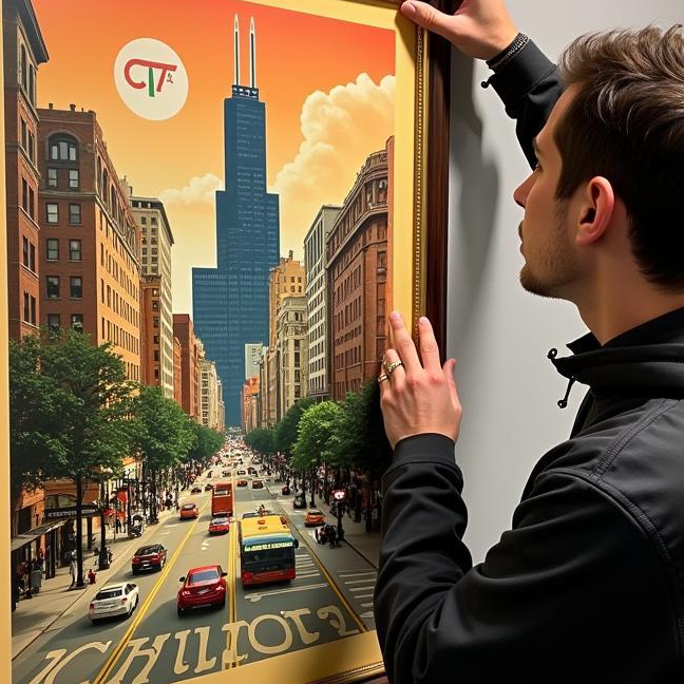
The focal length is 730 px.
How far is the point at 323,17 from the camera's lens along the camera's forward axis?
106 cm

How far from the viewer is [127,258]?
36.7 inches

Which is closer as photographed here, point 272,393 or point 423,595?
point 423,595

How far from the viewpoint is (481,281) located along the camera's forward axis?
127 centimetres

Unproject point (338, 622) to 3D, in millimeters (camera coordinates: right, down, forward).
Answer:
(-5, 438, 1136)

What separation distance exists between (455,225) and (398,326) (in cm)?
22

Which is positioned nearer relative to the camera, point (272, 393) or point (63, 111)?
point (63, 111)

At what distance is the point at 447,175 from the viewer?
3.87 feet

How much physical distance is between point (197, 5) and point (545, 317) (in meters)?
0.79

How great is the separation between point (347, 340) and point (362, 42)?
0.44 metres

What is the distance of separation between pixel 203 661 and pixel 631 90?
92 centimetres

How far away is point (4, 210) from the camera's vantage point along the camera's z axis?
0.86 meters

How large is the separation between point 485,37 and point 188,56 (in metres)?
0.47

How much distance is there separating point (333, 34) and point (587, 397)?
2.19ft

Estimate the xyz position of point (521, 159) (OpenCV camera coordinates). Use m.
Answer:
(0.32, -0.32, 1.29)

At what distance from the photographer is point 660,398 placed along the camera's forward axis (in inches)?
31.6

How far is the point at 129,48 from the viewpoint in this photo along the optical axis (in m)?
0.92

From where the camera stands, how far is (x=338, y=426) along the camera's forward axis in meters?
1.13

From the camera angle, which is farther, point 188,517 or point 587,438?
point 188,517

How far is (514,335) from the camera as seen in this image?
4.32 ft

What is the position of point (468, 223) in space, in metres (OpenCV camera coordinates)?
(0.22, -0.20, 1.24)
